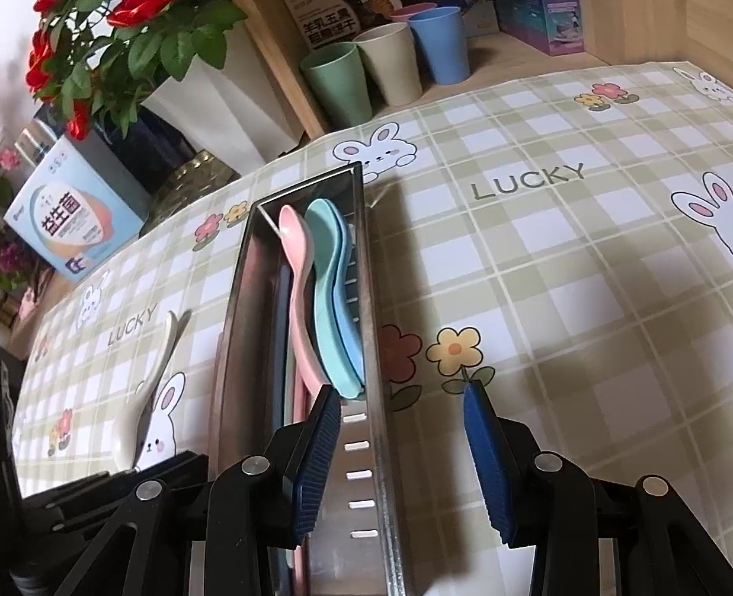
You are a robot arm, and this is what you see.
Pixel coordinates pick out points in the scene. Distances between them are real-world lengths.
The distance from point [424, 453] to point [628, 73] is 0.467 m.
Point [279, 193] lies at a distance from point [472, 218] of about 0.149 m.
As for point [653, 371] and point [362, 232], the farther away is point [362, 232].
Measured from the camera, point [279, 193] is 0.278 m away.
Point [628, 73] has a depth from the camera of 0.293 m.
